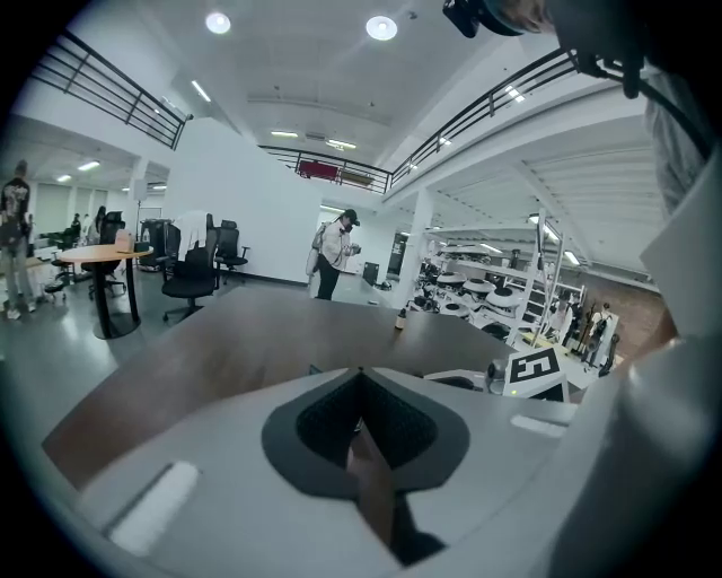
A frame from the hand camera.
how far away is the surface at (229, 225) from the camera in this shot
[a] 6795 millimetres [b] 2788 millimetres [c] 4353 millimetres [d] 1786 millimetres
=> b
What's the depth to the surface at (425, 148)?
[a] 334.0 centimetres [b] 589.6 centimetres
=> a
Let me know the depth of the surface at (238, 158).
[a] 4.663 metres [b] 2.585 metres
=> b
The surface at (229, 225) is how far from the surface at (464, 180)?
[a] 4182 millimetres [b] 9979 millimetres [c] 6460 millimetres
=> a
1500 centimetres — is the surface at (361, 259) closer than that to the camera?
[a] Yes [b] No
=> a
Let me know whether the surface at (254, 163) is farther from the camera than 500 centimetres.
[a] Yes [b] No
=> b
